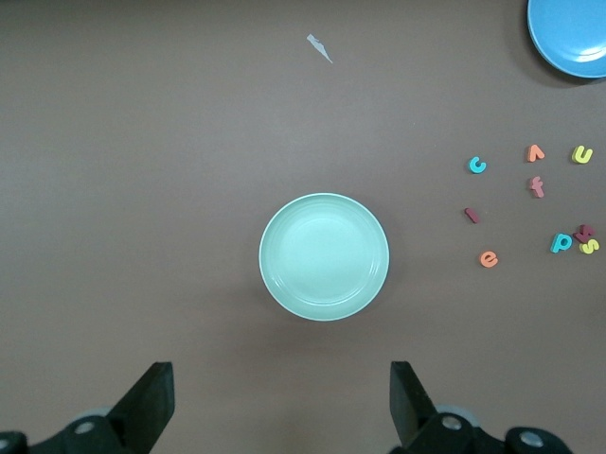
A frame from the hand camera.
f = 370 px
(1) how far do I still have to push forward to be even with the plate at (x=323, y=250)
Answer in a sentence.
Solution: In the gripper's forward direction, the gap from the tips to the plate at (x=323, y=250) measures 413 millimeters.
(2) Left or right: where is the plate at (x=323, y=250) relative to the jaws? Answer in a sentence.
Solution: Aligning the TCP with the plate at (x=323, y=250) requires a shift to the right.
